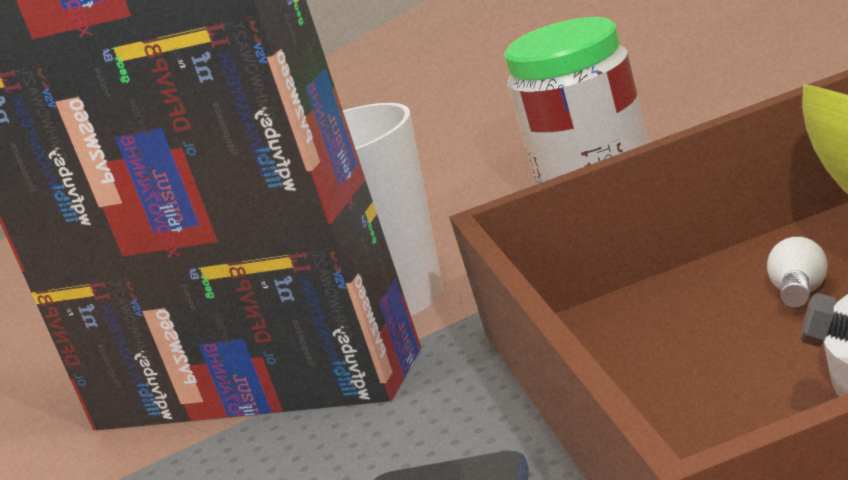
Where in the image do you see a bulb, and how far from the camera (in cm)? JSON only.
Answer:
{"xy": [797, 269], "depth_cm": 67.9}

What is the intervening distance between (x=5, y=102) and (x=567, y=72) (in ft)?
1.062

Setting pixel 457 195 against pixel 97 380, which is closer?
pixel 97 380

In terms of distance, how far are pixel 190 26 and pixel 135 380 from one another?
0.723 ft

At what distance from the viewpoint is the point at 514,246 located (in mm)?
741

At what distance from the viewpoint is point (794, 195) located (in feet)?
2.527

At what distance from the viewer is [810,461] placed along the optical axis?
1.550ft

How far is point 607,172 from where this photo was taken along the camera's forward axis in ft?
2.427

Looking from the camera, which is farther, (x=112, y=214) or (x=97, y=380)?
(x=97, y=380)

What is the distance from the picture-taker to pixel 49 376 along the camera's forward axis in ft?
2.935

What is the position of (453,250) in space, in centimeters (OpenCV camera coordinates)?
(1.9, 0.7, 89.0)

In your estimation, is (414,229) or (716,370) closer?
(716,370)

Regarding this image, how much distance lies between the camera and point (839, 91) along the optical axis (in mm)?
756

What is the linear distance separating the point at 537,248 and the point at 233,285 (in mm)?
165

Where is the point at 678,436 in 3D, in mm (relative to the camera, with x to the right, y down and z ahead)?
(114, 88, 616)

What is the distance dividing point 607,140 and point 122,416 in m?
0.332

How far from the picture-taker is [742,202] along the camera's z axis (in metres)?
0.764

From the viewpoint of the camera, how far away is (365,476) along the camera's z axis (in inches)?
26.31
